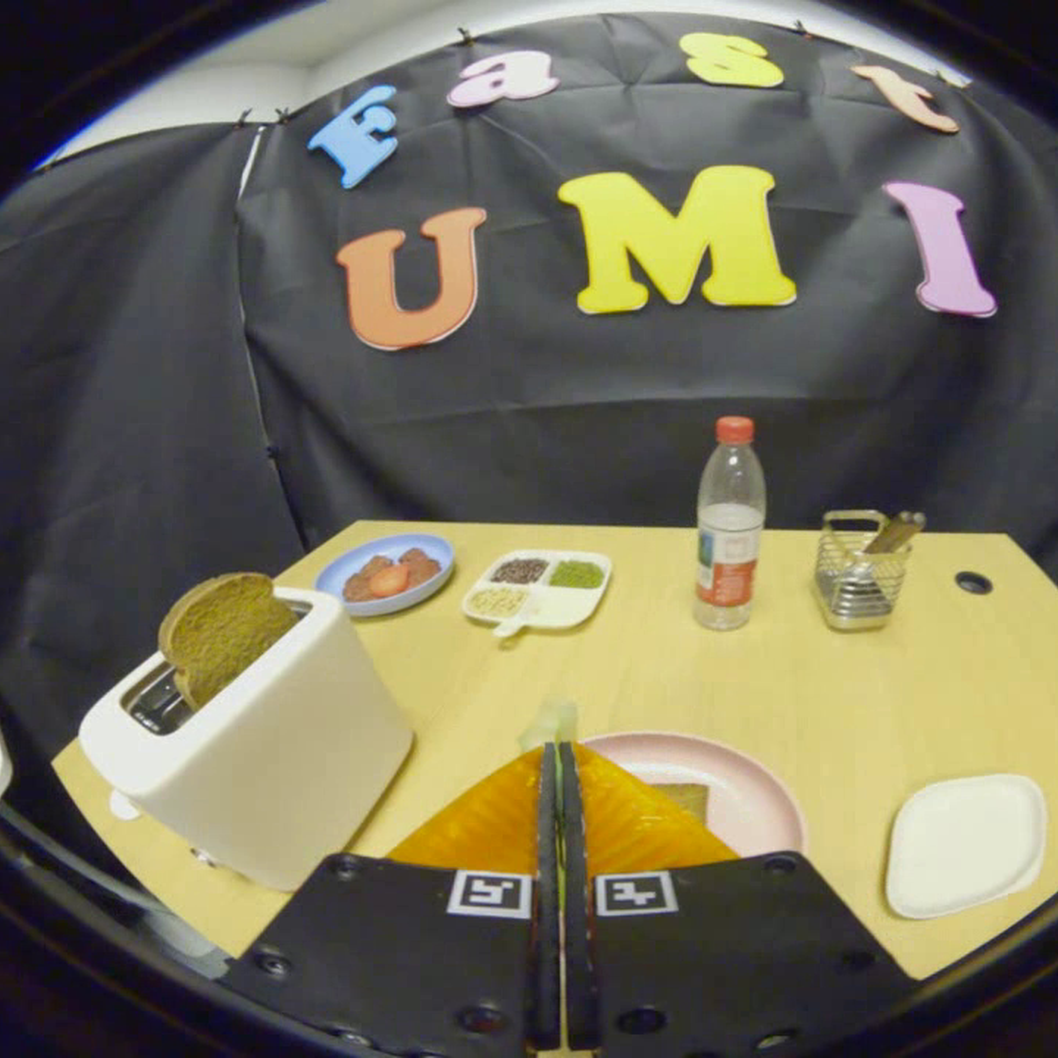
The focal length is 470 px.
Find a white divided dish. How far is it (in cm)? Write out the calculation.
Location: (537, 591)
Edge pixels: (467, 598), (609, 585)
Span in pixels = sqrt((609 - 467)^2 + (598 - 585)^2) = 143 px
Physical span: about 17.1 cm
Distance = focal length * physical span / span in pixels = 470 * 17.1 / 143 = 56.2 cm
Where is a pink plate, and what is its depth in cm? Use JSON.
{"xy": [760, 794], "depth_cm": 24.8}
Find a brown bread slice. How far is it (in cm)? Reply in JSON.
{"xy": [224, 632], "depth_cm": 21.5}
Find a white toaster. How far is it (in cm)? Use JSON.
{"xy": [268, 750], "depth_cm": 19.7}
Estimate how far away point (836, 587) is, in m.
0.44
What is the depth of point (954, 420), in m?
0.61
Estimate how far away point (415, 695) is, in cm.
41.3
